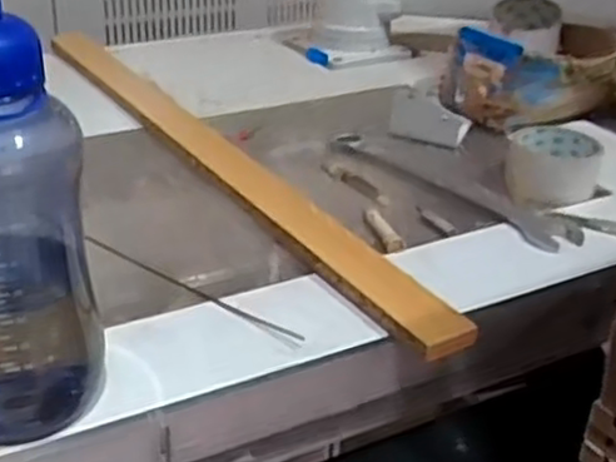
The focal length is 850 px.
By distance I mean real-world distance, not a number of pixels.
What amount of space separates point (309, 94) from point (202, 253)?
35.7 centimetres

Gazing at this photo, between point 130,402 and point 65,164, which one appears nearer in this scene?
point 65,164

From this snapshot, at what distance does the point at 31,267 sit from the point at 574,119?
2.239ft

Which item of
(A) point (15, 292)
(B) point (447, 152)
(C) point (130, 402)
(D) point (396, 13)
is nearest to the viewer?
(A) point (15, 292)

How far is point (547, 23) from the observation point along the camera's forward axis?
101.7cm

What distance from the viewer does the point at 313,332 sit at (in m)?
0.60

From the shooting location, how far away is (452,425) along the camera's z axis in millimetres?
690

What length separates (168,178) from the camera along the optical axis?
32.44 inches

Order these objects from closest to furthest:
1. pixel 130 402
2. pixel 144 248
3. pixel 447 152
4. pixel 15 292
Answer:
pixel 15 292 → pixel 130 402 → pixel 144 248 → pixel 447 152

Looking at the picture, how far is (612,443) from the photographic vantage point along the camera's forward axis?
51.7 centimetres

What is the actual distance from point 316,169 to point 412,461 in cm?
31.2

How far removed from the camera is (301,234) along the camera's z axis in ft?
2.28

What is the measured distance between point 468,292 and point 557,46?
0.46 m

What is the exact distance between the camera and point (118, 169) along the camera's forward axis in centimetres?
81.7

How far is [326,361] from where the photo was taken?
1.953ft

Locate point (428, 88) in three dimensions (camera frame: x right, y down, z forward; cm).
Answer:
(14.8, -17.5, 105.9)

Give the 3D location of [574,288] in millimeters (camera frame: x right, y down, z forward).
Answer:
(210, 45, 696)

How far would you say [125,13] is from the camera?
90.77 inches

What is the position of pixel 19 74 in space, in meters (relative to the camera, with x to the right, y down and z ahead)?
(-0.144, -0.078, 0.417)

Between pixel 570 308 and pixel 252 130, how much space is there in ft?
1.25

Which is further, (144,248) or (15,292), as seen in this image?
(144,248)

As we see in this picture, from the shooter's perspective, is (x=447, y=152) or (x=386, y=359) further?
(x=447, y=152)

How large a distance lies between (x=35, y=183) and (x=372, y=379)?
0.29 meters
